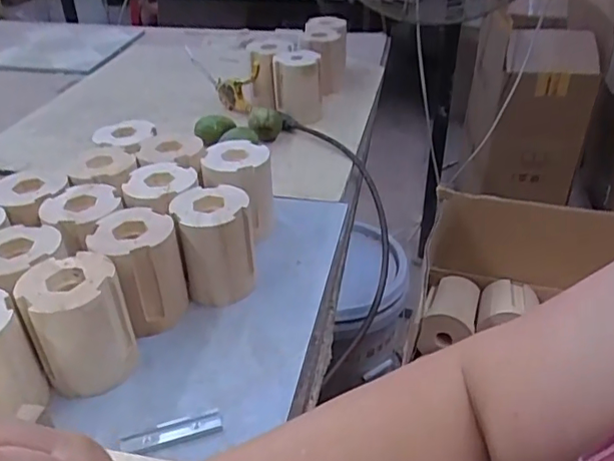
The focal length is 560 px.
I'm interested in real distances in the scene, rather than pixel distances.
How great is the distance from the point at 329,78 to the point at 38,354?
2.343 feet

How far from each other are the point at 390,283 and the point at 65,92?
0.748 m

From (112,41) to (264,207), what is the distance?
33.84 inches

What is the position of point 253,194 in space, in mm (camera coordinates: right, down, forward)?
(-61, -41, 653)

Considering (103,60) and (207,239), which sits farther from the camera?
(103,60)

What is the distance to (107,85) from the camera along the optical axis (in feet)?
3.744

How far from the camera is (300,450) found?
29.4cm

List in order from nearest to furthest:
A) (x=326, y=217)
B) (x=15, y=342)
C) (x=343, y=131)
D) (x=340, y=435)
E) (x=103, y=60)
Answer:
(x=340, y=435)
(x=15, y=342)
(x=326, y=217)
(x=343, y=131)
(x=103, y=60)

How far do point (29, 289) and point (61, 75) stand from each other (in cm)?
87.0

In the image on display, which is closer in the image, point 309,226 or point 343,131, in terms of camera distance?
point 309,226

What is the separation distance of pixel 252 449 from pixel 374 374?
0.867m

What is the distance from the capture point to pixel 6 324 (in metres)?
0.422

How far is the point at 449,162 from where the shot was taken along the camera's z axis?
2.152m

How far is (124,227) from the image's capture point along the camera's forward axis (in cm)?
53.3

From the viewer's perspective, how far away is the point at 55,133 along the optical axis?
0.899 meters

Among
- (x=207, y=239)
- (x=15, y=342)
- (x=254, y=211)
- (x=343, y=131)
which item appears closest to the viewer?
(x=15, y=342)

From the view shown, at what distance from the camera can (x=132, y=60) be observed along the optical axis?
4.126 ft

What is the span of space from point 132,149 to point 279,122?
0.929 ft

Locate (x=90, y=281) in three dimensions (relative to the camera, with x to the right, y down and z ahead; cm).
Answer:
(-17.7, 4.1, 46.1)

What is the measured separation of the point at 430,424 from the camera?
29.4 cm

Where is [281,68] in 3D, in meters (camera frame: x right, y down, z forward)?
(-0.042, -0.269, 0.936)

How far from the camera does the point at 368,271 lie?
107.7cm

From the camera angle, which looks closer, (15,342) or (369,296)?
(15,342)
